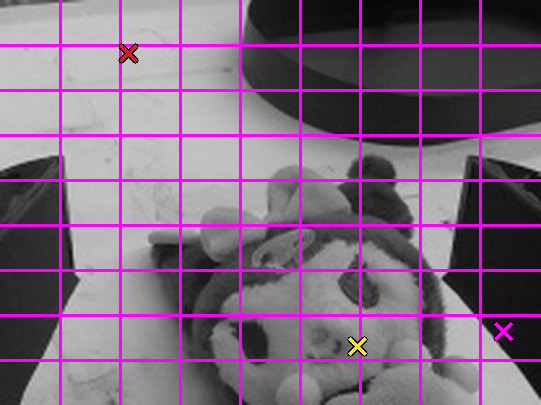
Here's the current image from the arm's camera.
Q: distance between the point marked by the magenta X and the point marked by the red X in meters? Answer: 0.285 metres
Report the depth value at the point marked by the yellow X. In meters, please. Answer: 0.137 metres
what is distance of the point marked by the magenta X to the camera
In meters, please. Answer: 0.097 metres
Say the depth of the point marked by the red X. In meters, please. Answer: 0.329 metres
